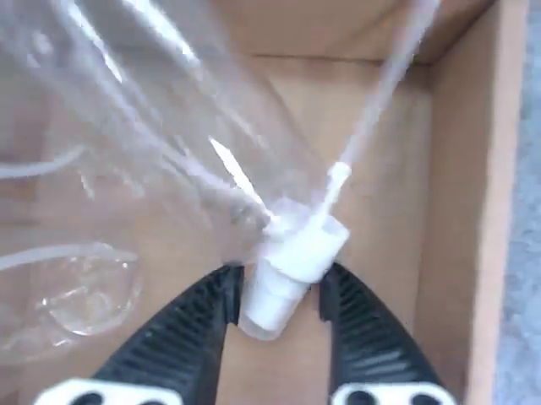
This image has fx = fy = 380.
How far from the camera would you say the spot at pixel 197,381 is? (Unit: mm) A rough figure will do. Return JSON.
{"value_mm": 79}
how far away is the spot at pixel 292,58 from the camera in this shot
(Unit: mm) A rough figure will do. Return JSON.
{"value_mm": 136}
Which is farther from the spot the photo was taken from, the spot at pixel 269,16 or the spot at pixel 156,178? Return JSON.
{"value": "spot at pixel 156,178"}
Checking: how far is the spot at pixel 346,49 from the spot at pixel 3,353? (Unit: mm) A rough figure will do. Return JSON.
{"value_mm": 164}
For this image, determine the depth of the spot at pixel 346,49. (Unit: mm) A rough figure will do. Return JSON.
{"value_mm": 126}
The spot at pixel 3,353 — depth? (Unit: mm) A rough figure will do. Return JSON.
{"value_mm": 140}
